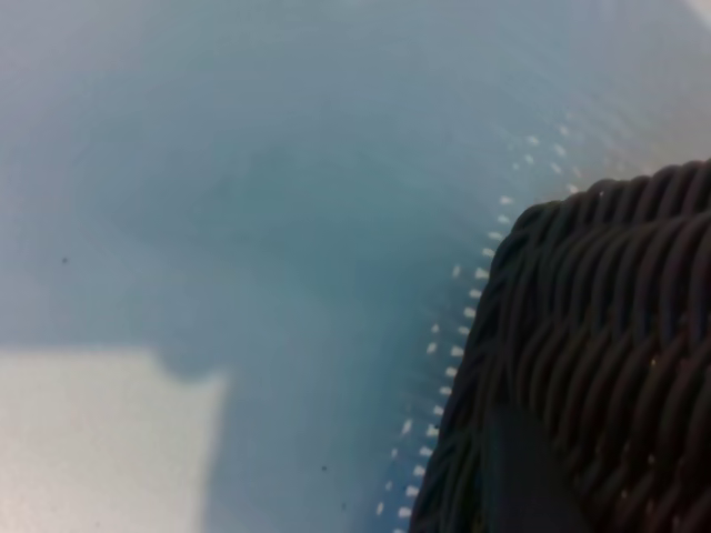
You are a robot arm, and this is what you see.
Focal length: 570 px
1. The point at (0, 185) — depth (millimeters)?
About 126 millimeters from the camera.
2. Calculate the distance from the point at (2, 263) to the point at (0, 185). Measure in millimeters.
17 millimeters or so.
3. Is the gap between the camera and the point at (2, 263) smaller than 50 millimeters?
no
